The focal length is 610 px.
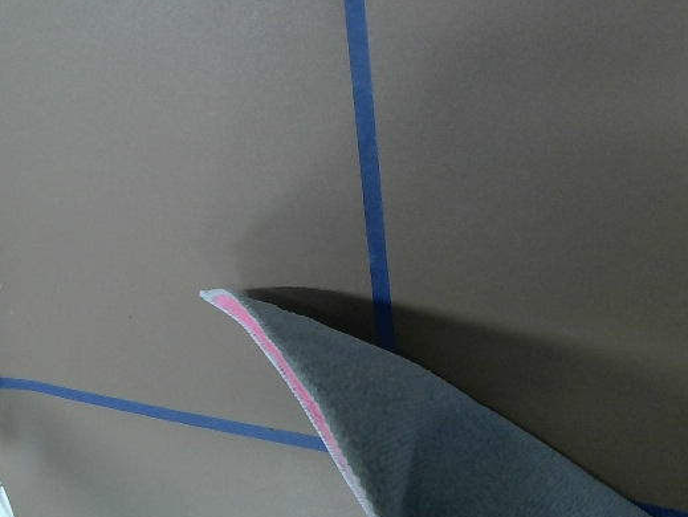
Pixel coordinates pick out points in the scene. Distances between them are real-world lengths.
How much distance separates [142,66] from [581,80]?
0.762ft

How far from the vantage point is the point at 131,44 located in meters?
0.340

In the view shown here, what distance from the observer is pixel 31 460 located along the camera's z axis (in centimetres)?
53.2

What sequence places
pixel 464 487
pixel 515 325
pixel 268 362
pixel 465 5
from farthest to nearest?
pixel 268 362 → pixel 515 325 → pixel 465 5 → pixel 464 487

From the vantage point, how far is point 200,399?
1.358 feet

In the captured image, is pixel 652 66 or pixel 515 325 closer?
pixel 652 66

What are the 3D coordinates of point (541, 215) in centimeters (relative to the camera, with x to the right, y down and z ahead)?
(8.9, -1.9, 27.7)

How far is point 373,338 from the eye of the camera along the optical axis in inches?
13.23

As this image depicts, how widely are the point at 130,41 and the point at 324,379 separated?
229 mm

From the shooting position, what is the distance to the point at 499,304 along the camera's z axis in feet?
0.980

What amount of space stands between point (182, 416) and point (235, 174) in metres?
0.189

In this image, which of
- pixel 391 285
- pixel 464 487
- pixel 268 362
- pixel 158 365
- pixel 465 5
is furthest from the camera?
pixel 158 365

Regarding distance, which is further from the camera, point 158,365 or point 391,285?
point 158,365

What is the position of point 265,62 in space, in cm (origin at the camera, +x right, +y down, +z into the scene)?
(-4.0, -10.0, 30.9)

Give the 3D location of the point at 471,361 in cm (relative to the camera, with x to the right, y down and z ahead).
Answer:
(6.5, 5.2, 31.5)

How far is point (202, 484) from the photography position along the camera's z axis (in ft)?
1.454

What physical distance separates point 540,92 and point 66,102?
281 millimetres

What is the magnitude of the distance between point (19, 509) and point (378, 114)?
0.522 metres

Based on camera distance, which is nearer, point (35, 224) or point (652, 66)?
point (652, 66)

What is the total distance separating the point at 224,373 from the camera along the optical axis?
39.6 cm

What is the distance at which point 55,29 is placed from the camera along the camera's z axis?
0.360 metres

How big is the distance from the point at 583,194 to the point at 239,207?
0.182 metres

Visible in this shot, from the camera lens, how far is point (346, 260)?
0.327 metres
